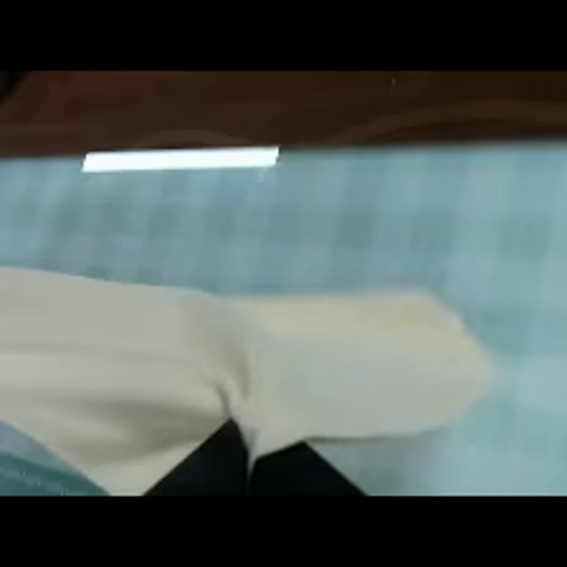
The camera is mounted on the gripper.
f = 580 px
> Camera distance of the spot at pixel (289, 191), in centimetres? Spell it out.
Fifty-eight centimetres
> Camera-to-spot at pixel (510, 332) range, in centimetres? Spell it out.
Forty-six centimetres
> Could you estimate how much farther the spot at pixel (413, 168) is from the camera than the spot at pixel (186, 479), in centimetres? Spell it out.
Thirty-nine centimetres
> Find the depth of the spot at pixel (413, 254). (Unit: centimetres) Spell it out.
Fifty-one centimetres
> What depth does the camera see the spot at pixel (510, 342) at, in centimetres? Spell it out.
Forty-six centimetres
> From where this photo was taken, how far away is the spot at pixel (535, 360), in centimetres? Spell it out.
Forty-five centimetres
